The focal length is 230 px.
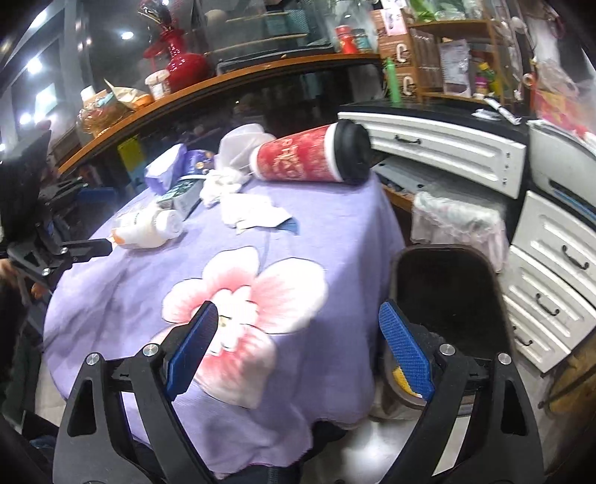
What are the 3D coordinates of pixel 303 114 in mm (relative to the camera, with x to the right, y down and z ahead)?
(38, -970, 1565)

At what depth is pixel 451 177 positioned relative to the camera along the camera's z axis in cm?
72.3

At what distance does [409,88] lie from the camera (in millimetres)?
742

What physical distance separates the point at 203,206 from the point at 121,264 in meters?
0.178

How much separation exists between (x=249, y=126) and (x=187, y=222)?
0.187 meters

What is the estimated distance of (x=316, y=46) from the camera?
792 millimetres

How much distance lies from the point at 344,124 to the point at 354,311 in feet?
0.680

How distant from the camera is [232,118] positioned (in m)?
2.229

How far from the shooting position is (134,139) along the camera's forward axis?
115.0 centimetres

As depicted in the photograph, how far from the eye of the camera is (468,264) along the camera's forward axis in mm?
360

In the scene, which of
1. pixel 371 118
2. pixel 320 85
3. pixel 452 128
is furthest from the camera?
pixel 320 85

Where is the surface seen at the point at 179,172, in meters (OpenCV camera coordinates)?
(-0.216, -0.124, 0.362)

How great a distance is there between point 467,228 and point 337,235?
57.0 cm

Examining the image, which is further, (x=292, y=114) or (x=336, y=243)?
(x=292, y=114)

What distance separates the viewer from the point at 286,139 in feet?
0.989

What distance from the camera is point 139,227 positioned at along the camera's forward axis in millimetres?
261

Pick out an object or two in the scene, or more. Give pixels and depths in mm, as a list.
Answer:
- white bottle (148, 227): 264 mm
- worktop (335, 223): 234 mm

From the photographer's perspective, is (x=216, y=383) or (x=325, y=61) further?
(x=325, y=61)
